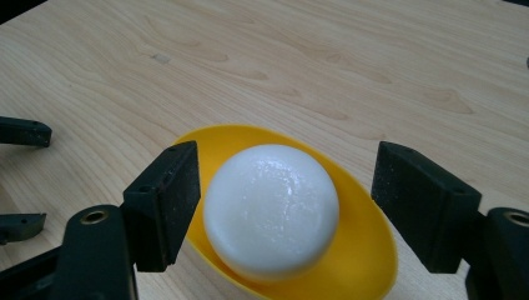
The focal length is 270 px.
Any idea how wide the round white soap bar seen at (271, 203) is?

Around 6.2 centimeters.

The round white soap bar seen at (271, 203) is how far from the yellow bowl seen at (353, 273)?

Around 5.0 centimeters.

